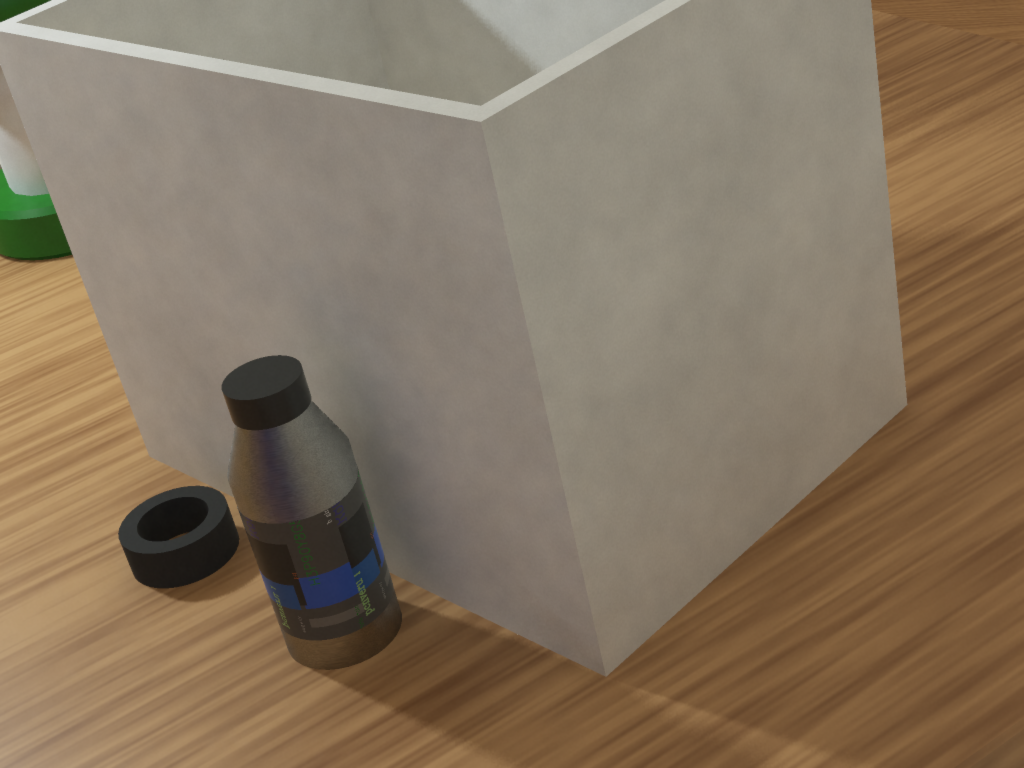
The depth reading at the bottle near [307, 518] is 59.2 centimetres.
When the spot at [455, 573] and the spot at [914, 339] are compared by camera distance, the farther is the spot at [914, 339].
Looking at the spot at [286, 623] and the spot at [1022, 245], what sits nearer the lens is the spot at [286, 623].
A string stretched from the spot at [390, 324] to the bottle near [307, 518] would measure 7.9 centimetres.
